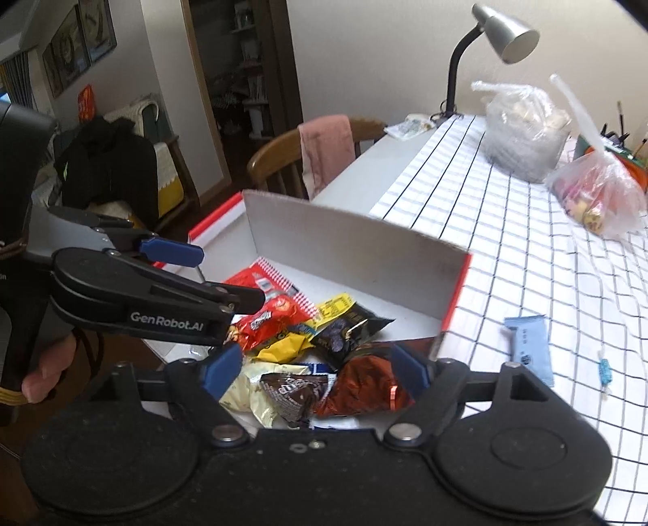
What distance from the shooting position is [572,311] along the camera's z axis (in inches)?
11.74

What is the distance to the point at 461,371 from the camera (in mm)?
83

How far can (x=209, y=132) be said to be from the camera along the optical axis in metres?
1.865

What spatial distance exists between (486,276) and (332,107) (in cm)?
99.2

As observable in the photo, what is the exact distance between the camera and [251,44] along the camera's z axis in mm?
2338

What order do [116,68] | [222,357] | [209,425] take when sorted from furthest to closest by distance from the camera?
[116,68] > [222,357] > [209,425]

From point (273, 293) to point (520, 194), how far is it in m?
0.525

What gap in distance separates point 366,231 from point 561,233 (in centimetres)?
38.4

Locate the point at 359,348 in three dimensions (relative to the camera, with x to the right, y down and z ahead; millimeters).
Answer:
(34, 62, 249)

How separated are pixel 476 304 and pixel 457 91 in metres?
0.809

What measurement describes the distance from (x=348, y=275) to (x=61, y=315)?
0.306 meters

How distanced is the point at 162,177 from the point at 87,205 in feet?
1.724

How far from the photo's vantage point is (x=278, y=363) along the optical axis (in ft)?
0.870

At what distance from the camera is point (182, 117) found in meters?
1.625

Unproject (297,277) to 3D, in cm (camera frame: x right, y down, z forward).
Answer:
(-2.9, 0.3, 39.6)

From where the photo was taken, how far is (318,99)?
107.4 cm

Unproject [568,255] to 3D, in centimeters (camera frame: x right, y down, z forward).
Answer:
(40.5, -3.3, 36.3)

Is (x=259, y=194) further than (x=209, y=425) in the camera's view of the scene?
Yes

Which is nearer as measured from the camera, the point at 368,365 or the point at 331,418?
the point at 368,365

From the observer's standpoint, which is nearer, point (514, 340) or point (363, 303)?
point (514, 340)

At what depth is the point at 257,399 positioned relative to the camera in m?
0.240

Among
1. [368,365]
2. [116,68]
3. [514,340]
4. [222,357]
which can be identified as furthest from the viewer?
[116,68]

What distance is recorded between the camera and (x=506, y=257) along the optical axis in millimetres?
381
